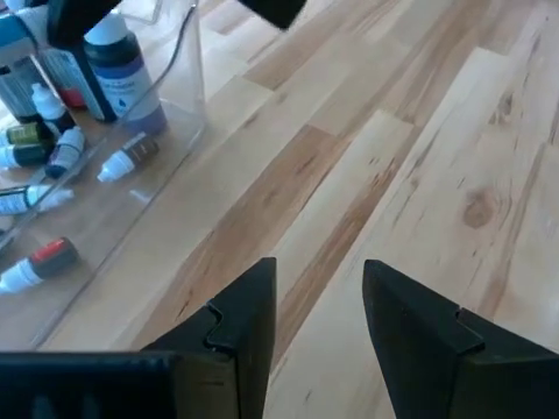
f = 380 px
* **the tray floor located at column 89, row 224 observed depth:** 0.274 m
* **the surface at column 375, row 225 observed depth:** 0.274 m
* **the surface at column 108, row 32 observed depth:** 0.237 m
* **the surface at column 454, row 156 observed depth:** 0.311 m
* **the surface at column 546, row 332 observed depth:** 0.231 m
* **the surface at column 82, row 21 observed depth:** 0.194 m
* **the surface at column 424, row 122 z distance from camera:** 0.333 m
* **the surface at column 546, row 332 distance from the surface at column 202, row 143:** 0.283 m
